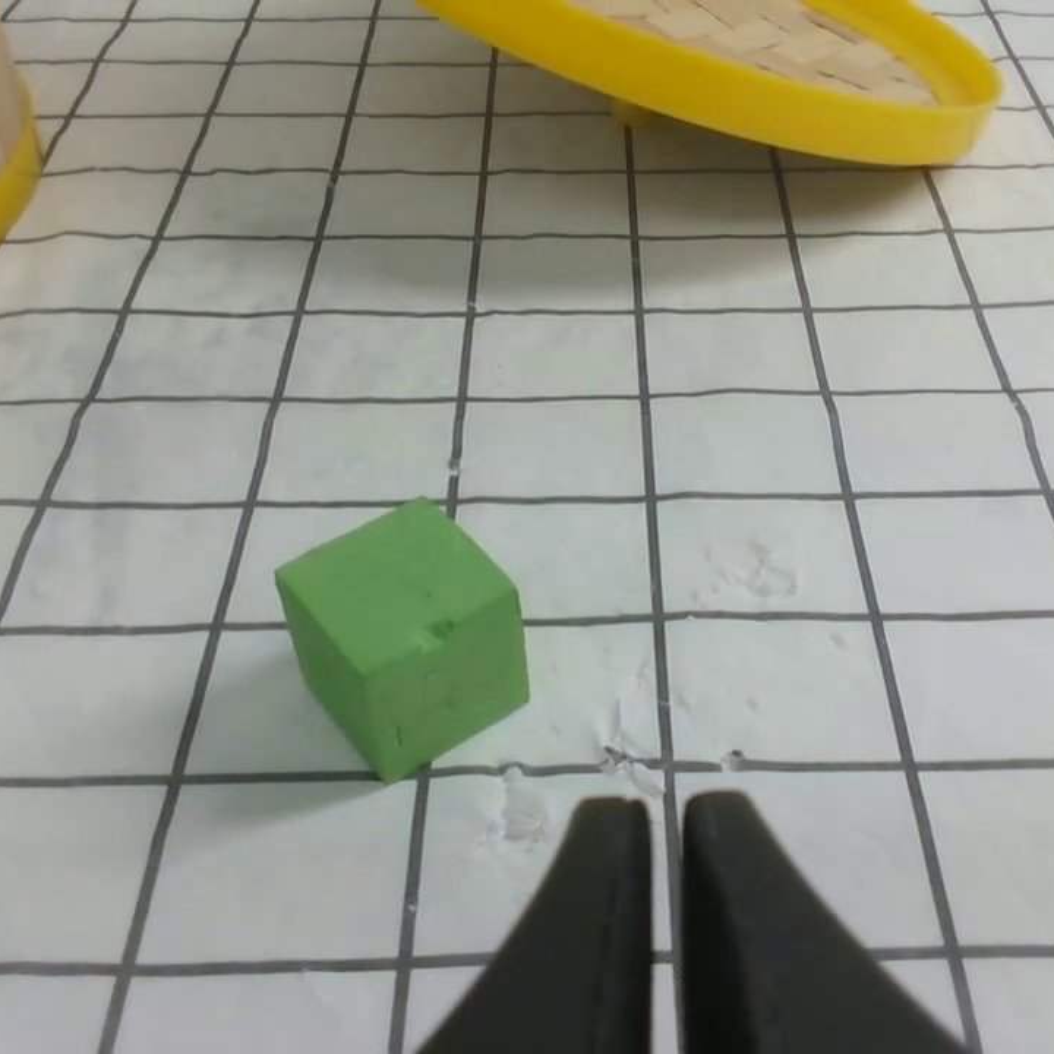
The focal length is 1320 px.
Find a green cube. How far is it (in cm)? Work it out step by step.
Pixel: (409, 633)
Edges: (346, 533), (473, 735)
Size in pixels = sqrt((473 - 346)**2 + (735 - 533)**2) = 239 px
True size ~ 4.7 cm
Distance from the camera = focal length * true size / size in pixels = 1320 * 4.7 / 239 = 26.0 cm
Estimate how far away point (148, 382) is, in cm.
35.3
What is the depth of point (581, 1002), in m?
0.081
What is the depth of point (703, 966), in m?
0.100
